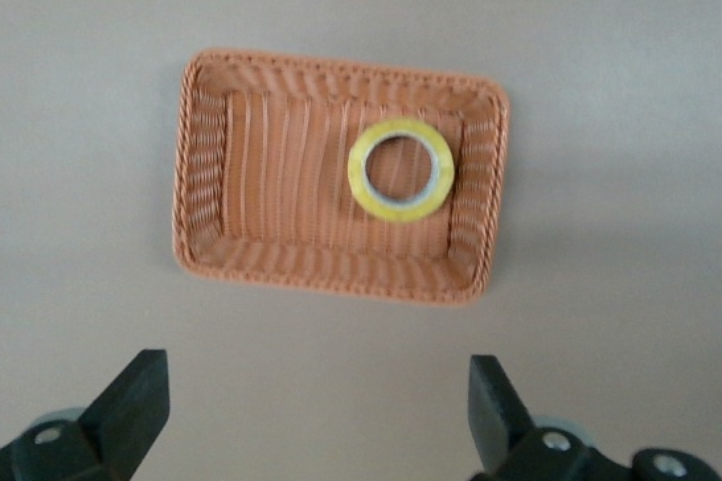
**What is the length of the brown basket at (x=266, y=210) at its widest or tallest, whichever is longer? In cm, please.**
I'd say 34.3 cm.

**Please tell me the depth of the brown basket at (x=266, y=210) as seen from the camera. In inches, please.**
Depth: 23.8 in.

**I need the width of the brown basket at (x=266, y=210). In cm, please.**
roughly 24.3 cm

